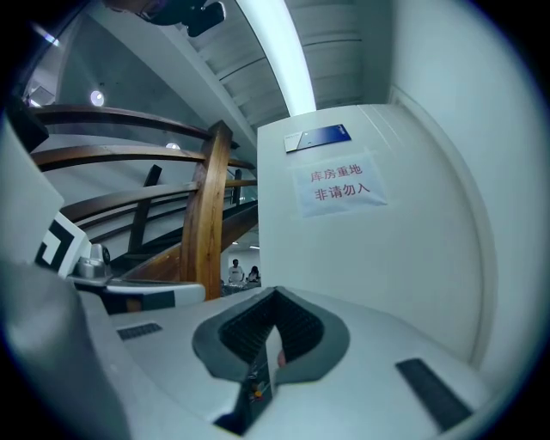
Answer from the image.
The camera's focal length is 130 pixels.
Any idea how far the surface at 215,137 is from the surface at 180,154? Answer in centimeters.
Approximately 32.6 cm.

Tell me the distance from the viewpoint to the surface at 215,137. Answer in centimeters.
Approximately 74.1 cm.

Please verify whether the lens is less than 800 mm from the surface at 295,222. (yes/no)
Yes.

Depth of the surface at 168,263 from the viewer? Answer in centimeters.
Approximately 48.4 cm.

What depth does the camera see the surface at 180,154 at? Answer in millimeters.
Approximately 523 mm.

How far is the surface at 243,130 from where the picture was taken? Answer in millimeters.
Approximately 942 mm.

